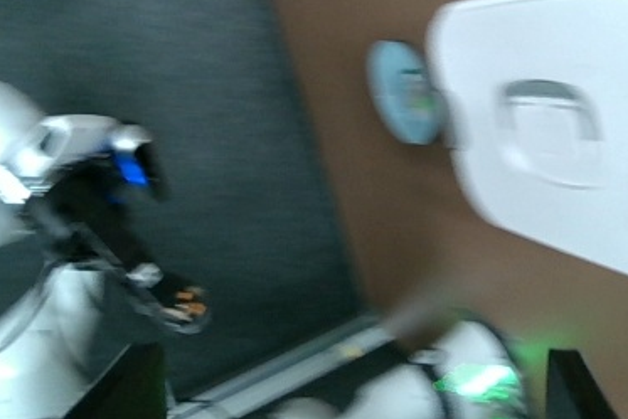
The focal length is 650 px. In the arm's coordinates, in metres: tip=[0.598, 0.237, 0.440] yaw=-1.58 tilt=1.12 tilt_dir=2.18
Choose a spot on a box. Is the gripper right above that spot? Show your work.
Box: pixel (618, 123)
Where the gripper would land: right of the picture
Gap right in the picture ≈ -0.157 m
Gap up in the picture ≈ -0.146 m
Picture right, in the arm's axes = (cos(yaw), sin(yaw)) = (cos(-1.58), sin(-1.58)) = (-0.009, -1.000)
Picture up, in the arm's axes = (-sin(yaw), cos(yaw)) = (1.000, -0.009)
Move = gap right × picture right + gap up × picture up = -0.157 × (-0.009, -1.000) + (-0.146) × (1.000, -0.009) = (-0.145, 0.158) m
Goal = tip + move = (0.598, 0.237) + (-0.145, 0.158) = (0.453, 0.395) m
Distance to move = √((-0.145)² + 0.158²) = 0.214 m
Lined up (within 0.02 m)? 0.214 ≥ 0.02, so no
